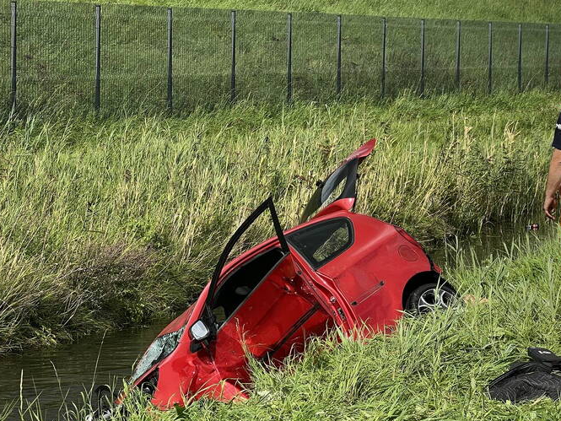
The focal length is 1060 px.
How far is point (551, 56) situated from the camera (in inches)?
1350

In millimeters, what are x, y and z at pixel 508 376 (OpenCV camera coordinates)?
(1176, 858, 5464)

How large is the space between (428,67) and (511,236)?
57.8 ft

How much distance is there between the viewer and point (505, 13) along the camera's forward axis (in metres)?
43.6

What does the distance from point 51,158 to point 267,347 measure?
580 centimetres

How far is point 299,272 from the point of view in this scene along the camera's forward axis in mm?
6330

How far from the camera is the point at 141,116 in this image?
17.9 meters

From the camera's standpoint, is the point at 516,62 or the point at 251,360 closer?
the point at 251,360

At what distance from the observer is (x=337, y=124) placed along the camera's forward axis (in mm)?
16782

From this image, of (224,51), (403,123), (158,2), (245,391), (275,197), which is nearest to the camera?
(245,391)

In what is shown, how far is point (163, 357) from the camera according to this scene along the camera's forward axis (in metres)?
5.98

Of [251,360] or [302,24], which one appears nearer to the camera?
[251,360]

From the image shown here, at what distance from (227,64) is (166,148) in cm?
1125

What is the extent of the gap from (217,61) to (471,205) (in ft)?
32.9

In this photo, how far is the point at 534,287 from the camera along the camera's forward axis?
24.8 ft

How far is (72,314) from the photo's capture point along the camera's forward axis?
8607mm

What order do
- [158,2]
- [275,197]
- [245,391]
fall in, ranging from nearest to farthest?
[245,391] → [275,197] → [158,2]

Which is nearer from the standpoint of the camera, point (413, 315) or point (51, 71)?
point (413, 315)

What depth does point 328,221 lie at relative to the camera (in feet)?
24.7

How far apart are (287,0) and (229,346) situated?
2986cm

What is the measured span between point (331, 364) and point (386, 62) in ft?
70.8

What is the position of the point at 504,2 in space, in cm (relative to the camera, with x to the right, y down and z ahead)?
(958, -889, 4499)

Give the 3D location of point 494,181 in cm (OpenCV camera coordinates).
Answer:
(276, -37, 1359)
